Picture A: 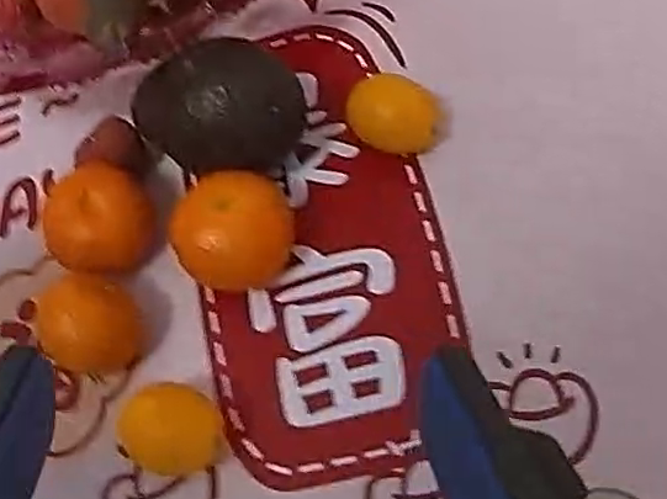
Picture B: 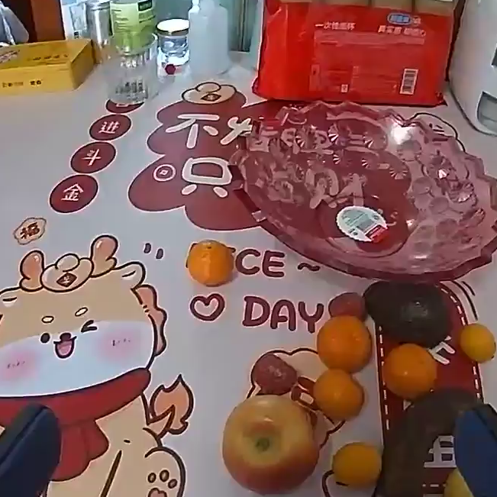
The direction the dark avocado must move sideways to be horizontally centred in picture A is right.
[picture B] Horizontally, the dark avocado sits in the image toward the right.
